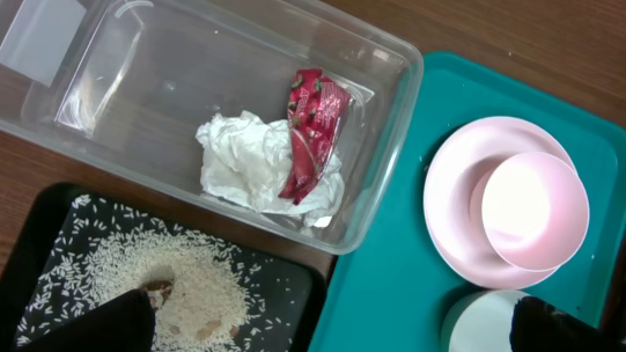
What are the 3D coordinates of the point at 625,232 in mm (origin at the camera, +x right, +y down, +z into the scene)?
(373, 67, 423)

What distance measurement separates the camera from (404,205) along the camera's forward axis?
403mm

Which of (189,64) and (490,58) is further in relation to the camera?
(490,58)

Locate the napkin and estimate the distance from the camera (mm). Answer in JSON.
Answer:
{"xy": [241, 161], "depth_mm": 343}

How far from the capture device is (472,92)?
1.378 feet

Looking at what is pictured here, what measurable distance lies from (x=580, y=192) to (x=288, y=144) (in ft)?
1.012

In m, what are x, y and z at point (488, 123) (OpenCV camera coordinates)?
(0.192, -0.057, 0.399)

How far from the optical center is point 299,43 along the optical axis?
386 mm

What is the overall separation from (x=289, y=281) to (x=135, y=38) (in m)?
0.290

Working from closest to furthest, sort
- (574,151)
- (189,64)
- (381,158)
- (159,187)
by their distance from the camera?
(159,187) < (381,158) < (189,64) < (574,151)

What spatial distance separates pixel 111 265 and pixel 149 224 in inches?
2.05

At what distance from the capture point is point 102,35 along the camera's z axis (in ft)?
1.242

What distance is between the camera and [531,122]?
42.3 cm

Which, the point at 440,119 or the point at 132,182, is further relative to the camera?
the point at 440,119

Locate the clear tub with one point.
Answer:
(102,74)

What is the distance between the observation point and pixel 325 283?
0.390m

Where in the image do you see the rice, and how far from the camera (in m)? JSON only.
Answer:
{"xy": [194, 292], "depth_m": 0.373}

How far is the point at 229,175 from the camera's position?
0.340 metres

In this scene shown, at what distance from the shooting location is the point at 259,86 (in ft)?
1.287

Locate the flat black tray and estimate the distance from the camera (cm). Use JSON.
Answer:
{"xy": [31, 247], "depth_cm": 36.2}

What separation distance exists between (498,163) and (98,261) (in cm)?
42.3
